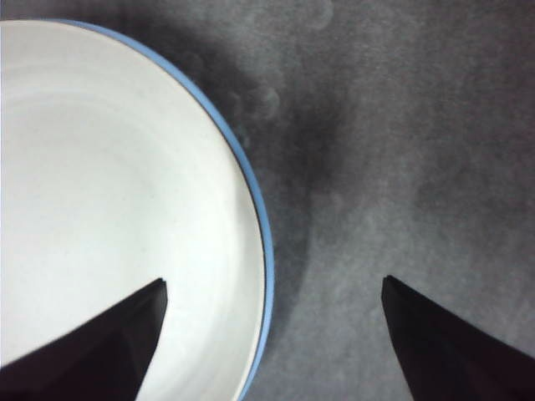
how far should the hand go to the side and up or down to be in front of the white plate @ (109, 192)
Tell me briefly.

Jog 7.6 centimeters to the left and 1.2 centimeters up.

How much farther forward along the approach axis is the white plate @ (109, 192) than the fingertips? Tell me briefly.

About 5.8 centimeters.

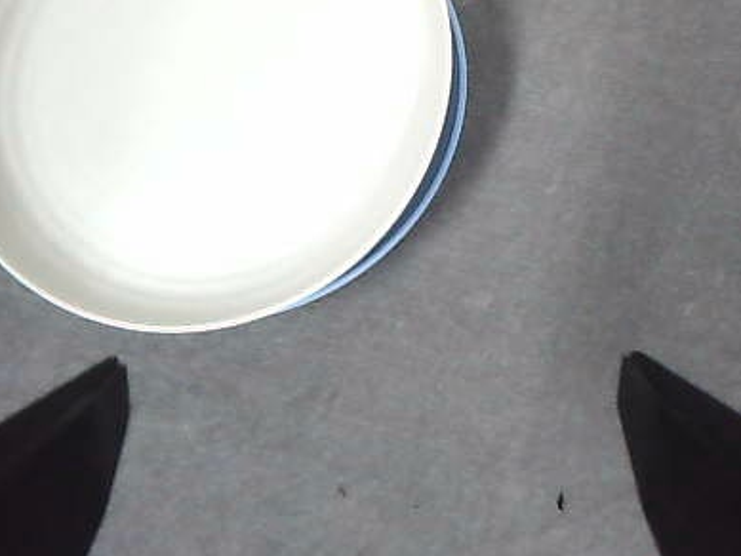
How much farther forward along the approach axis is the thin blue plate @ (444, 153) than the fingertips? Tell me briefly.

About 22.2 centimeters.

